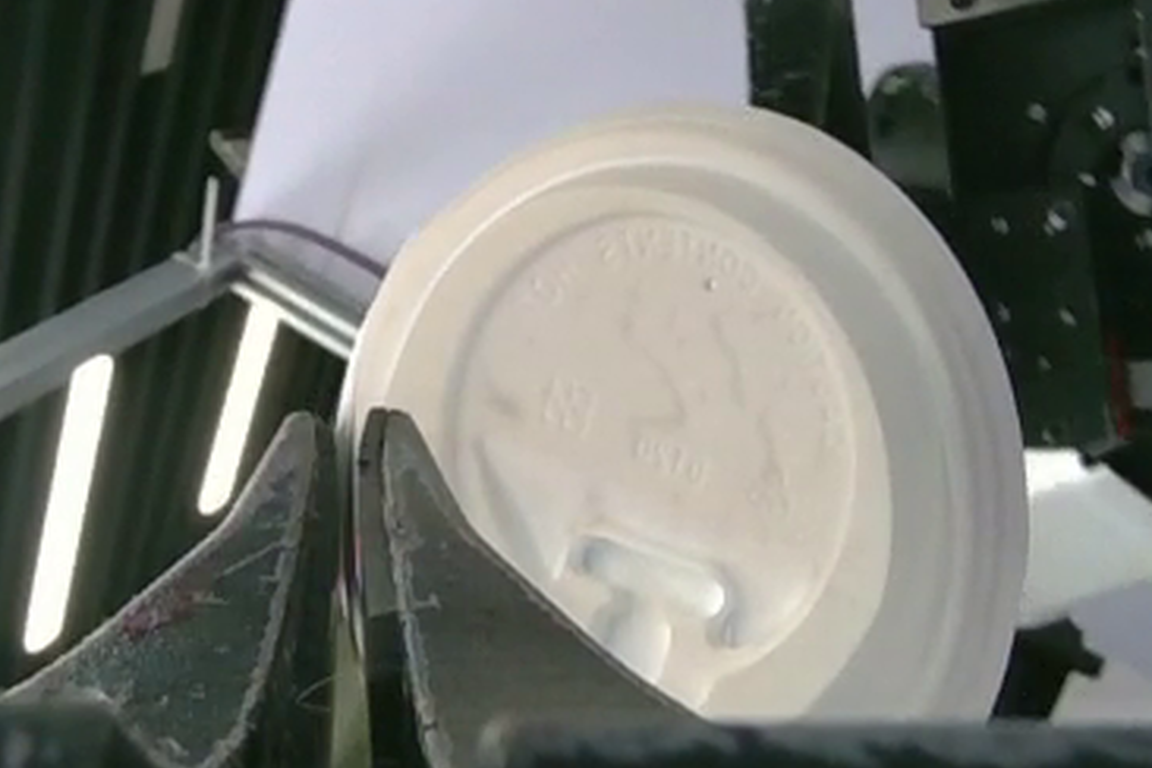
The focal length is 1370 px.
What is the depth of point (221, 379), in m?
4.06
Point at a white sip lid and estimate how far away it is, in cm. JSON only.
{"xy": [675, 341], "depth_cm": 16.5}
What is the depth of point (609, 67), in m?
0.86
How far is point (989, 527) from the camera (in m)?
0.16
